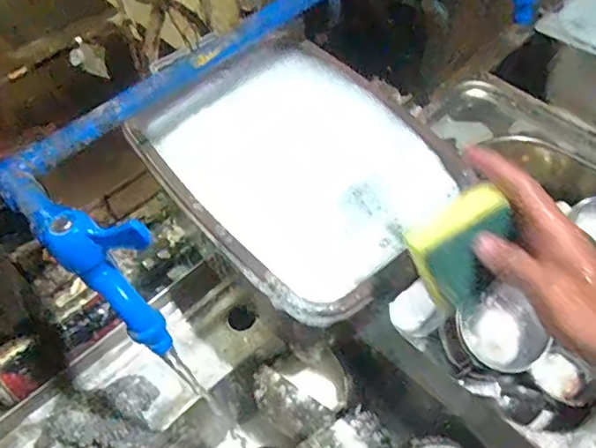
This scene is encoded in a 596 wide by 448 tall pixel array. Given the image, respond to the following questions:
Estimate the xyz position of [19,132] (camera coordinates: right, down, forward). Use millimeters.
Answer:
(-294, -97, 575)

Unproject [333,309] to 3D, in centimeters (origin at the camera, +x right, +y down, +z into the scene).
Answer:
(3.0, 7.0, 45.0)

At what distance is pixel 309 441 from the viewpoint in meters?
0.605

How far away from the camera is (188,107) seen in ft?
1.969

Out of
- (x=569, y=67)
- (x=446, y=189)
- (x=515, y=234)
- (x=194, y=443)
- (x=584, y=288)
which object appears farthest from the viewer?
(x=569, y=67)

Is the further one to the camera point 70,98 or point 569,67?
point 569,67

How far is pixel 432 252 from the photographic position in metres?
0.394

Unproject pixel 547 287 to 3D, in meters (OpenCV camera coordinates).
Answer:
(0.161, 0.041, 0.350)

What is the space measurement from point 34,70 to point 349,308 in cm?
41.2

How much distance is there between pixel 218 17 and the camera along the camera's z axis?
2.516ft

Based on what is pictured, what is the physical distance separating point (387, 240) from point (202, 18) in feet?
1.294

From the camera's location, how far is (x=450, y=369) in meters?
0.722

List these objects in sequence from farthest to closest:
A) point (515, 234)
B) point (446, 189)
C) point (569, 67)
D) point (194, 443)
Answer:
point (569, 67)
point (194, 443)
point (446, 189)
point (515, 234)

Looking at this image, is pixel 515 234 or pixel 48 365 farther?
pixel 48 365

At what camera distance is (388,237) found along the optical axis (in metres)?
0.515

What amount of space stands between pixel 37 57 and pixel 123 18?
0.341ft

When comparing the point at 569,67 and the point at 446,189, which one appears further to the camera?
the point at 569,67

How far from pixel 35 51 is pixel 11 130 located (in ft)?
0.284

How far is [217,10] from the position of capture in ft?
2.500

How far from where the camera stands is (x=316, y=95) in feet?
1.958

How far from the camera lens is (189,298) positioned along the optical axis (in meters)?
0.717

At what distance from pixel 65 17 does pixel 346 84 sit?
1.000 ft

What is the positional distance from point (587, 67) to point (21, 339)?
2.678ft
